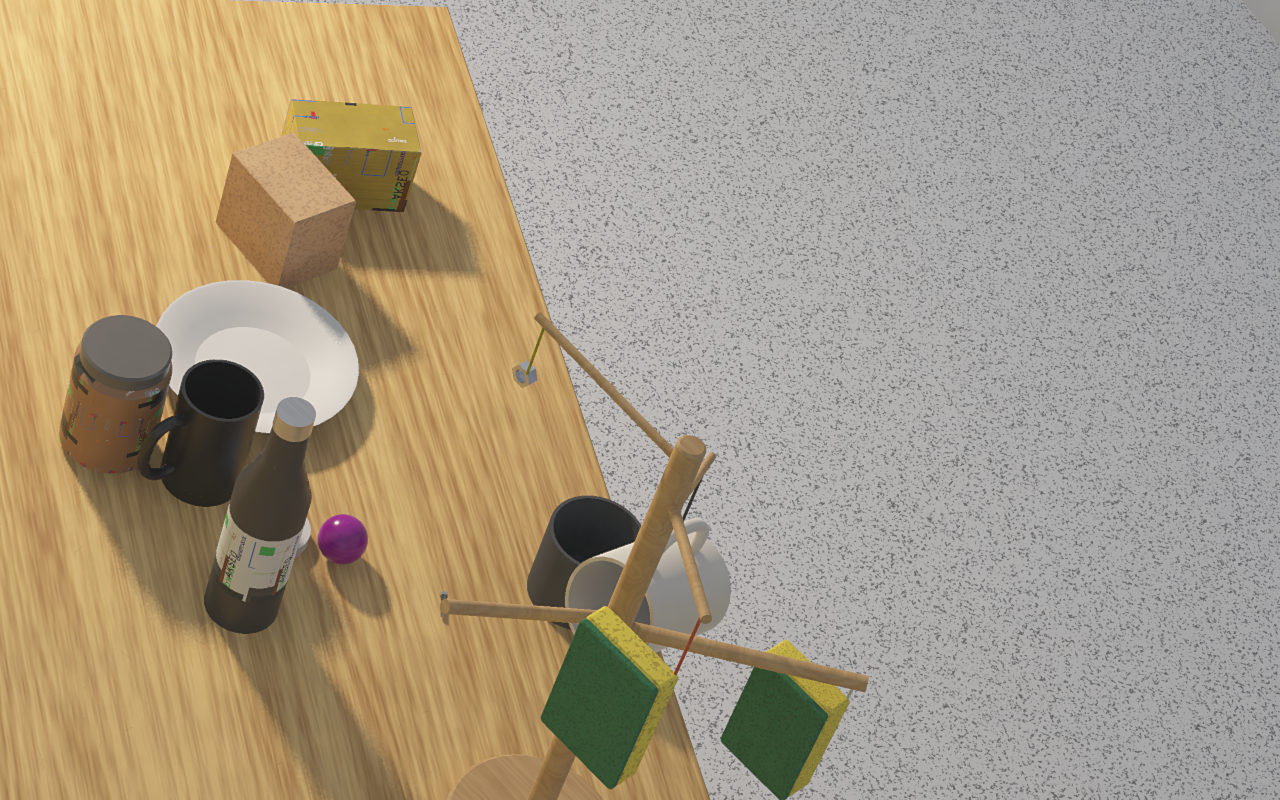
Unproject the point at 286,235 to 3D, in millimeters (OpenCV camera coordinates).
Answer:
(-304, -142, 2719)

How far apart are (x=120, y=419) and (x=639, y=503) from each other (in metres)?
1.535

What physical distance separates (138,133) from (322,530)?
49.6 centimetres

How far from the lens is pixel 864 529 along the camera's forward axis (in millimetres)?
4068

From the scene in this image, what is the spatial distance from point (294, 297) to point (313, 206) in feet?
0.266

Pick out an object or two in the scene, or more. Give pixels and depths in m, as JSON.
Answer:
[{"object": "jar", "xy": [115, 392], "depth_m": 2.500}, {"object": "sponge", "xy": [783, 725], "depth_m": 2.290}]

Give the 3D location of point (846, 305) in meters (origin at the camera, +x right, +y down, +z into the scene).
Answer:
(0.284, -0.130, 4.350)

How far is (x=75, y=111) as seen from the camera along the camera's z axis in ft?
9.346

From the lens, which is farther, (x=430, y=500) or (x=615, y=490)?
(x=615, y=490)

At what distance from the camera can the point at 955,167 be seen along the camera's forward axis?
181.80 inches

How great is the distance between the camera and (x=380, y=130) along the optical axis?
9.276 feet

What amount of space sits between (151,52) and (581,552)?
669mm

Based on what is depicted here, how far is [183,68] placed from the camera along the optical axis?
2.926 meters

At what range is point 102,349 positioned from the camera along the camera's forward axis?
2504mm

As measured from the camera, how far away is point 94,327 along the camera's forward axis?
2.518 m

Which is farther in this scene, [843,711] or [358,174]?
[358,174]

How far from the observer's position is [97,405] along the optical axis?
2510 mm

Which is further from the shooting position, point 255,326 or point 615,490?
point 615,490
